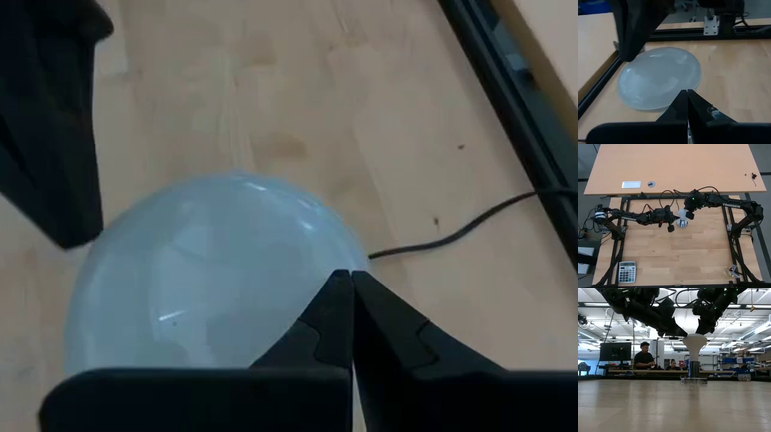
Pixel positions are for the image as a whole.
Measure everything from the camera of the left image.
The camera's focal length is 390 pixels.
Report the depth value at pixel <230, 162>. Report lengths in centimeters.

31.5

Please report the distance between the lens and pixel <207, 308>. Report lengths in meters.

0.120

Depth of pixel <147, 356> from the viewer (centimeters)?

11.5

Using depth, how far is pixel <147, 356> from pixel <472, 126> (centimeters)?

30.9

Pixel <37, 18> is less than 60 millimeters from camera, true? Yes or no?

no

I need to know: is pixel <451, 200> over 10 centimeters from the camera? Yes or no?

yes

